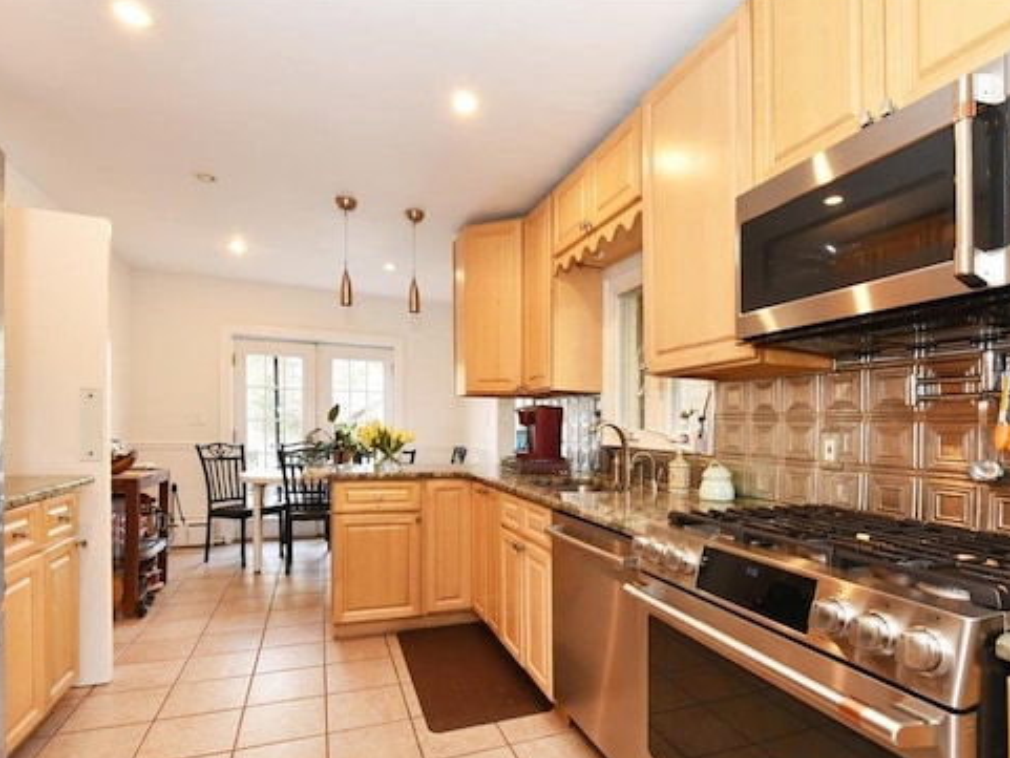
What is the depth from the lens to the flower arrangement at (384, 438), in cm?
362.3
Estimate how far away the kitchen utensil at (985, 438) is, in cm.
137.2
